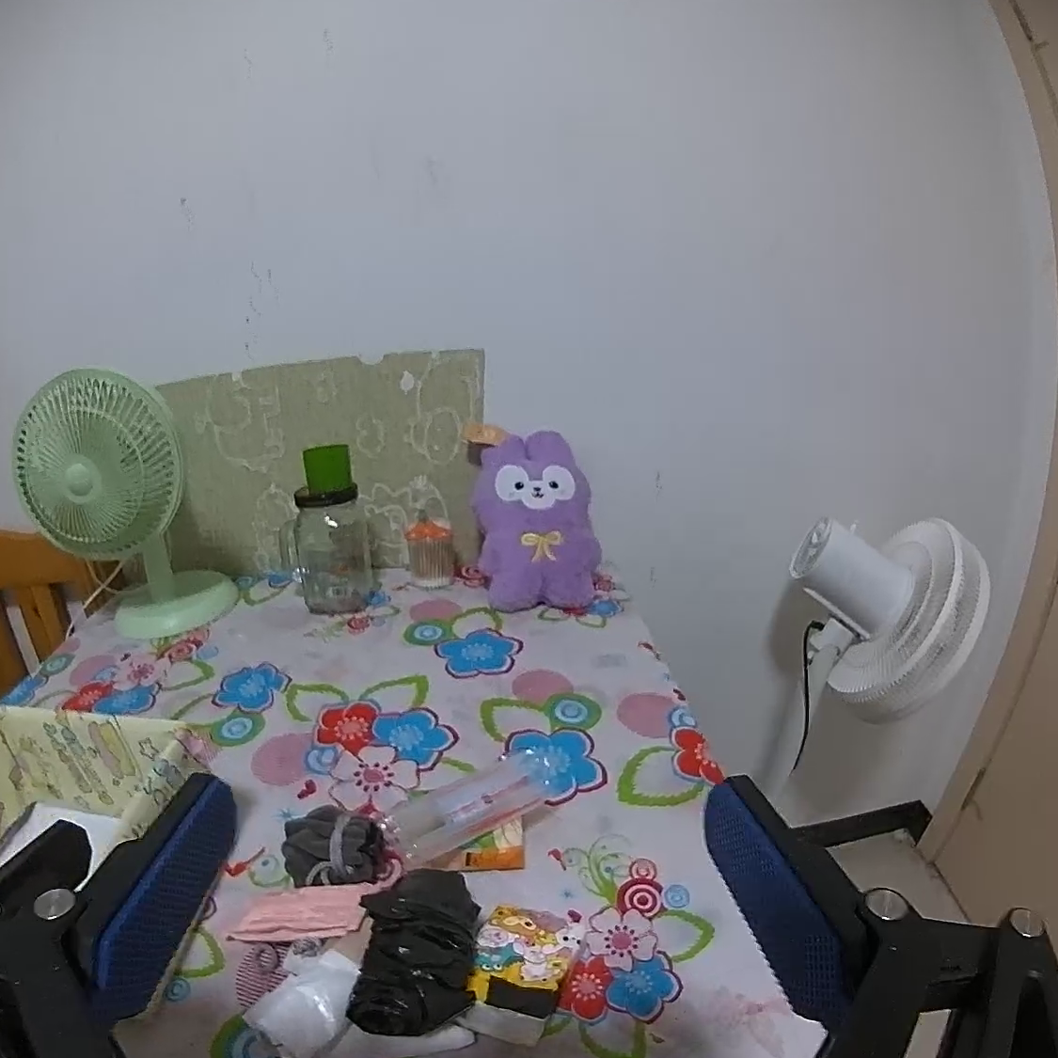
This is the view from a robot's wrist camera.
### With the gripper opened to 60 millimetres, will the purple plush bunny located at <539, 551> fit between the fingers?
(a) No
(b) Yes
a

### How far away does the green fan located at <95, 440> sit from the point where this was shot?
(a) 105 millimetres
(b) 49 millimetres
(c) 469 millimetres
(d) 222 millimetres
c

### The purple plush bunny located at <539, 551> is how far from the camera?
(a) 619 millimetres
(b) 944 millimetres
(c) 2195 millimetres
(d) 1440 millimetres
a

